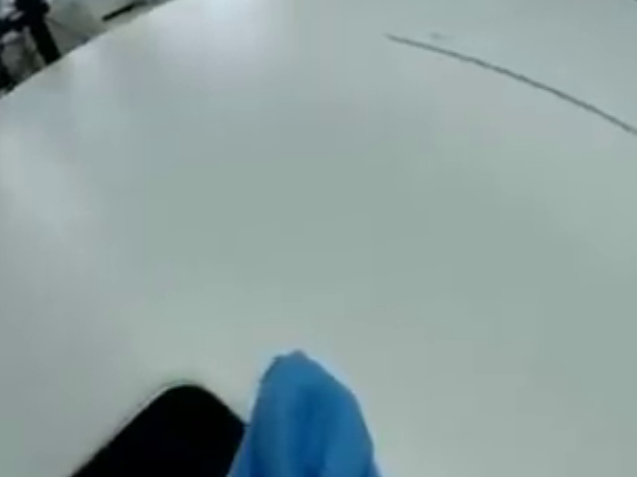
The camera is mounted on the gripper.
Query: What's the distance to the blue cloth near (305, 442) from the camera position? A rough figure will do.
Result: 11cm
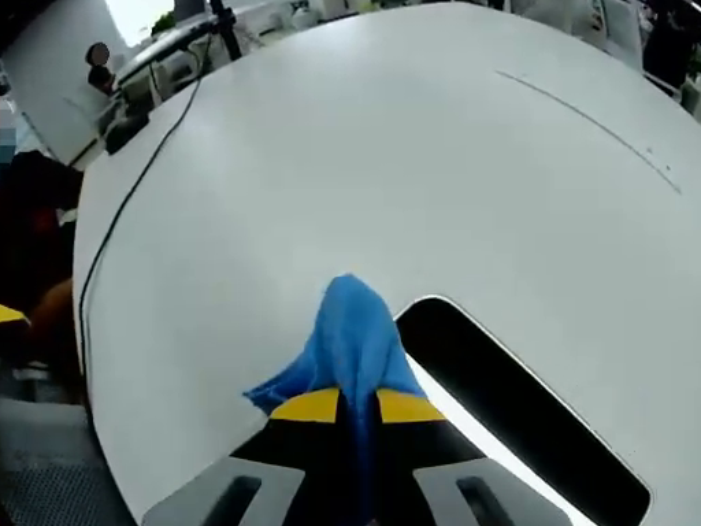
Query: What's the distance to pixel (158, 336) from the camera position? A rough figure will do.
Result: 16cm
